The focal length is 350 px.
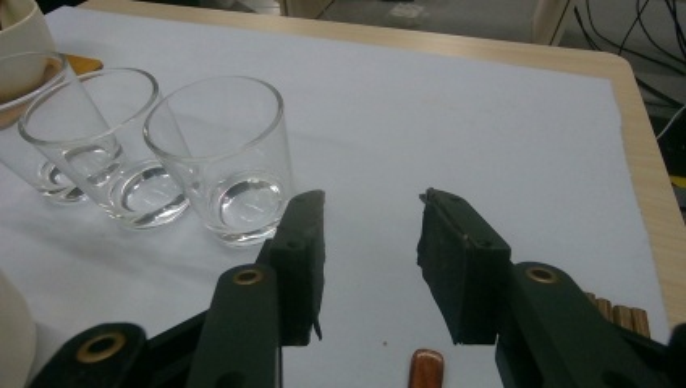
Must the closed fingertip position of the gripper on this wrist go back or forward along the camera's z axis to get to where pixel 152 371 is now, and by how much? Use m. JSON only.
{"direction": "back", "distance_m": 0.055}

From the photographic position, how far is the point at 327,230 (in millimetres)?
238

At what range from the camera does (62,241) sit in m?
0.24

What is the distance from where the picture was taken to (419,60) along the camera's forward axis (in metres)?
0.37

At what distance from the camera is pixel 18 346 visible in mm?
161

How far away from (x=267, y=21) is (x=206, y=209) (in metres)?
0.40

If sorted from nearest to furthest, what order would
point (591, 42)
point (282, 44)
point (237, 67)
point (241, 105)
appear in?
1. point (241, 105)
2. point (237, 67)
3. point (282, 44)
4. point (591, 42)

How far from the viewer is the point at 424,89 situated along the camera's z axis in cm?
33.8

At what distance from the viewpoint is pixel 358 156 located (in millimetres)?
283

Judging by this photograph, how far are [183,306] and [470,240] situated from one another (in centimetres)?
18.9

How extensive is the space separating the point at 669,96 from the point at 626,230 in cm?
168.0

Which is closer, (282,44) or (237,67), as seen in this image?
(237,67)

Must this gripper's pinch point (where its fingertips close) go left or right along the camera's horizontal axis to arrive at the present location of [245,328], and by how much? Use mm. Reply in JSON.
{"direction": "left", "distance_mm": 24}

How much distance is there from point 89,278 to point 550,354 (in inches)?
10.13

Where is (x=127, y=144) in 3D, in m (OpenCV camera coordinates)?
(-0.119, -0.028, 0.193)

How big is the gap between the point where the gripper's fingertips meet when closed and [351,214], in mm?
134

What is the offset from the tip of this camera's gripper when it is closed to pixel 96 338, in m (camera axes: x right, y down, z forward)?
(-0.048, 0.016, -0.057)

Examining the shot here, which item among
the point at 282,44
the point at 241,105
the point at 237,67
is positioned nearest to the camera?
the point at 241,105

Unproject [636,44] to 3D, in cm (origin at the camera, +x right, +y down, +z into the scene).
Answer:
(140.2, -71.8, 166.7)

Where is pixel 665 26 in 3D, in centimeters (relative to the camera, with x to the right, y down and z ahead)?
(160.3, -83.6, 174.1)

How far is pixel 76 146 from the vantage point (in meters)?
0.18

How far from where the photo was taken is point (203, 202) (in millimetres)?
195

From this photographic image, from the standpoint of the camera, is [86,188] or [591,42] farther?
[591,42]

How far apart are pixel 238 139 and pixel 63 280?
14.1 centimetres

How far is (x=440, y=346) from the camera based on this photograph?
18.6cm

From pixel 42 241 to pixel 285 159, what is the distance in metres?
0.19

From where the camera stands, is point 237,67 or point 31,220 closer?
point 31,220
